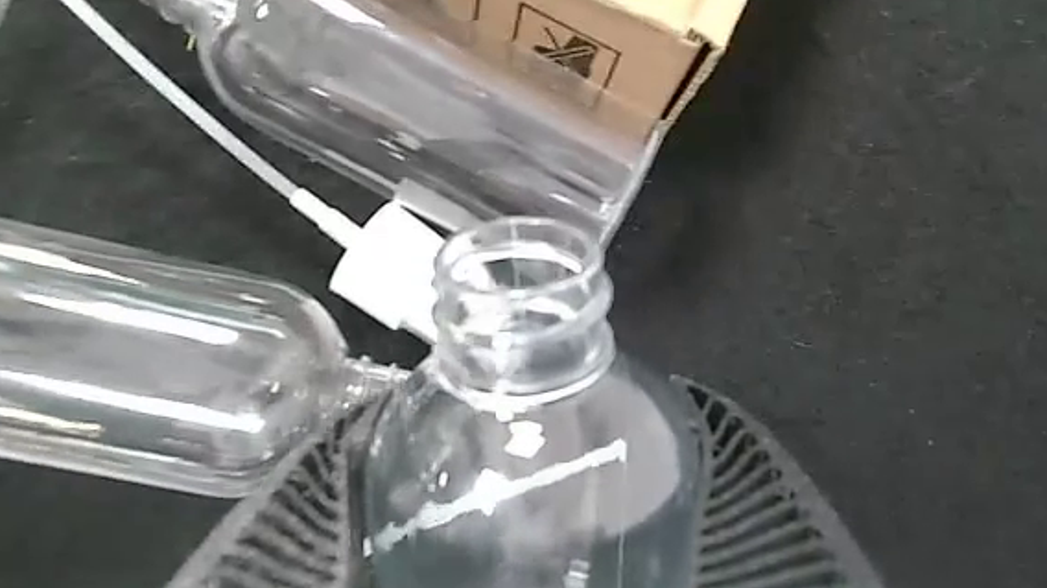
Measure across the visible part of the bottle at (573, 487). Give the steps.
Actual size ≈ 4.4 cm
Edge pixels: (364, 487), (697, 487)
Size in the image = 697 - 364 = 333 px
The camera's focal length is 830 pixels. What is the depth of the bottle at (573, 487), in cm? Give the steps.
Depth = focal length × actual size / size in the image = 830 × 4.4 / 333 = 11.0 cm
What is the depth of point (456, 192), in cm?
17.2
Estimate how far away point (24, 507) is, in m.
0.16
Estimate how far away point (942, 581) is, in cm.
18.8
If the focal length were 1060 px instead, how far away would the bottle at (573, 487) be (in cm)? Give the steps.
Depth = focal length × actual size / size in the image = 1060 × 4.4 / 333 = 14.0 cm
